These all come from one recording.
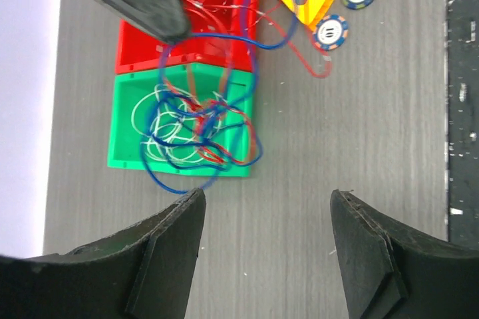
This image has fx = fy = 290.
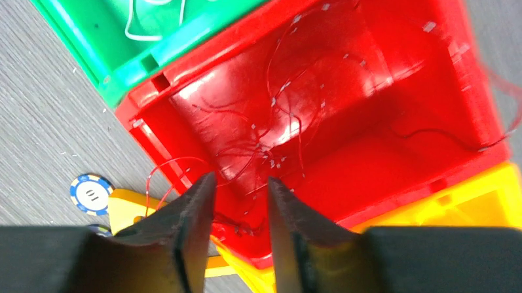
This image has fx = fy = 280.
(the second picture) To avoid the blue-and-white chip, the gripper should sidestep right.
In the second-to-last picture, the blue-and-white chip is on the right.
